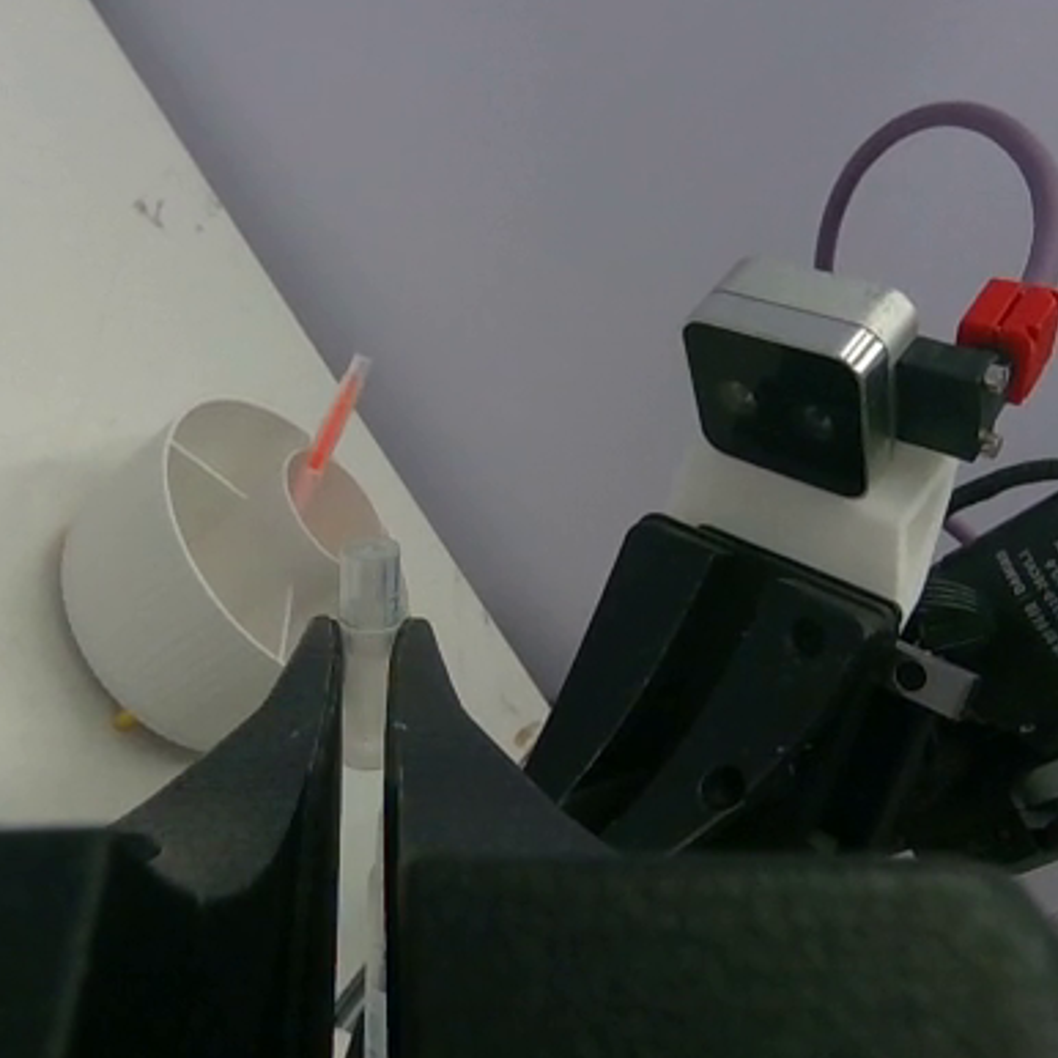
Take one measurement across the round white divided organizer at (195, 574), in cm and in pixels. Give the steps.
Real size ≈ 13.2 cm
Opposite edges: (102, 683), (306, 447)
Apparent size = √((306 − 102)² + (683 − 447)²) = 312 px
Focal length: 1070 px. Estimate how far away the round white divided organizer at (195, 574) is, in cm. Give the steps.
Distance = focal length × real size ÷ apparent size = 1070 × 13.2 ÷ 312 = 45.3 cm
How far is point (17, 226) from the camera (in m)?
0.598
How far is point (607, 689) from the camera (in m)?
0.222
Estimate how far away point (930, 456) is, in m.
0.220
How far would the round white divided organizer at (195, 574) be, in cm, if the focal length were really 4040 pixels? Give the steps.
Distance = focal length × real size ÷ apparent size = 4040 × 13.2 ÷ 312 = 170.9 cm
